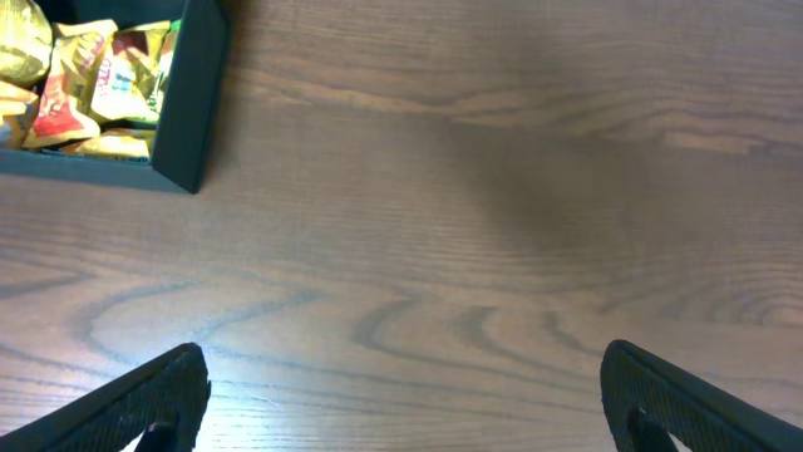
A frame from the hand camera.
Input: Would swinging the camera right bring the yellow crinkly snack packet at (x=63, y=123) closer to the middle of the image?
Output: no
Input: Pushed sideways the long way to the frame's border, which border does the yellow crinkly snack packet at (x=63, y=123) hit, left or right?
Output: right
